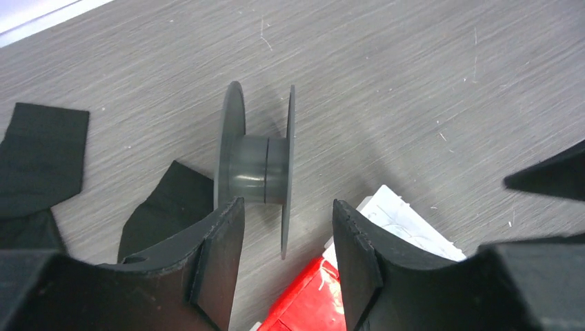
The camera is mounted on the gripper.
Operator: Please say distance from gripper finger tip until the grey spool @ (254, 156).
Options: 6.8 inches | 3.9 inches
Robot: 6.8 inches
